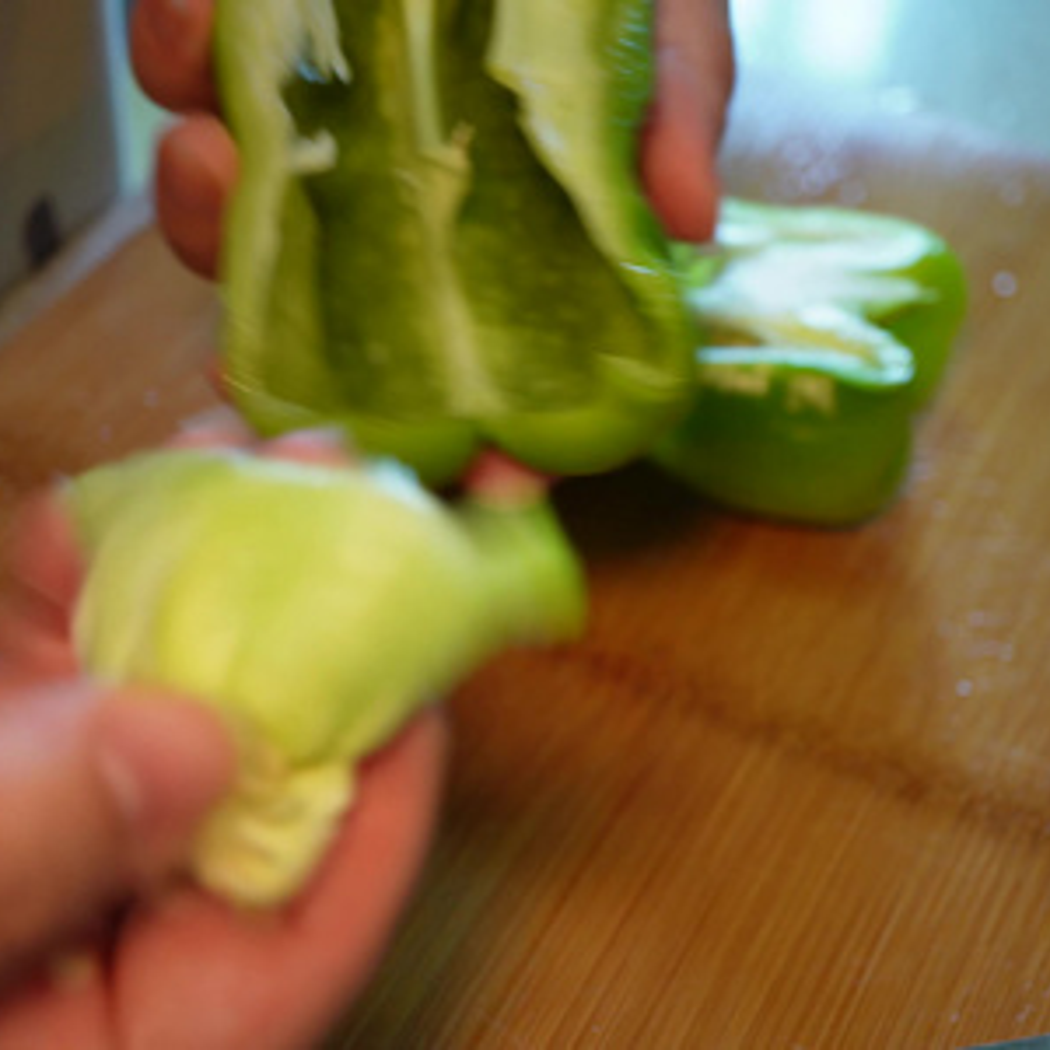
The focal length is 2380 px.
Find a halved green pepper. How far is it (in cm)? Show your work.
Pixel: (813, 358)
Edge pixels: (757, 512), (866, 215)
Span in the image = √((866 - 757)² + (512 - 215)²) = 316 px
Actual span ≈ 6.0 cm
Distance = focal length × actual span / span in the image = 2380 × 6.0 / 316 = 45.2 cm
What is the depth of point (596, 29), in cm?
40.7
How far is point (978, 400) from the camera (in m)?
0.50
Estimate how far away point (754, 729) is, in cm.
42.3
